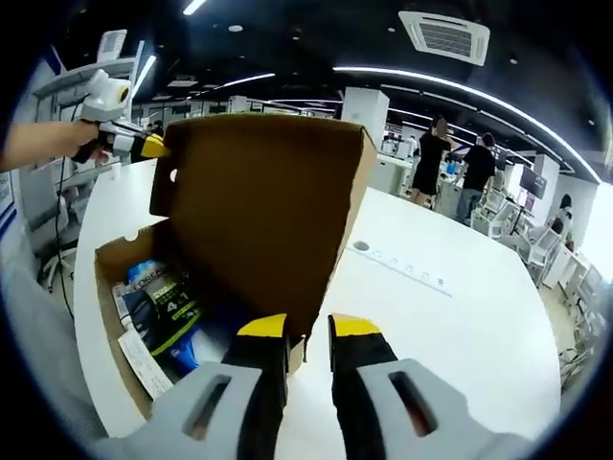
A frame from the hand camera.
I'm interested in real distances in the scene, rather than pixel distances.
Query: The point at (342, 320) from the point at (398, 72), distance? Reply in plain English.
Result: The segment joining the point at (342, 320) and the point at (398, 72) has a length of 14.6 feet.
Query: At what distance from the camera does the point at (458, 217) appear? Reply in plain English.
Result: Seen from the camera, the point at (458, 217) lies at a depth of 7.3 feet.
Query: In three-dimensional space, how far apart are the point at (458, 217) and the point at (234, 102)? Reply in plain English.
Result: The estimated distance from the point at (234, 102) to the point at (458, 217) is 21.9 feet.
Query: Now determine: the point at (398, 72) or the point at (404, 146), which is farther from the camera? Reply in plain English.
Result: Given the point at (398, 72) and the point at (404, 146), the farther one from the lens is the point at (404, 146).
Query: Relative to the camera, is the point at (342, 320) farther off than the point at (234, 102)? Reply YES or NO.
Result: NO
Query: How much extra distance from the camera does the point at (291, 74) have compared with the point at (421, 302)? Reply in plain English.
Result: The point at (291, 74) is farther from the camera than the point at (421, 302) by 12.8 feet.
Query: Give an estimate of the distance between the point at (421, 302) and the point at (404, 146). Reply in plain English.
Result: The point at (404, 146) lies at a distance from the point at (421, 302) of about 18.0 feet.
